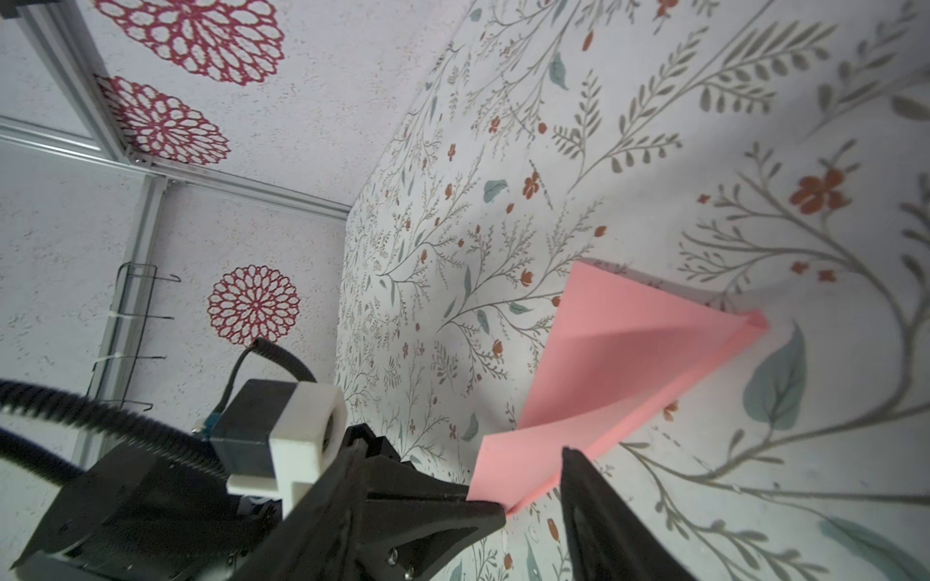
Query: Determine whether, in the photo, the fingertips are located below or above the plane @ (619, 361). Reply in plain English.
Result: In the photo, the fingertips are below the plane @ (619, 361).
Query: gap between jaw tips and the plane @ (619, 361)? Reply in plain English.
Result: 0.097 metres from the fingertips.
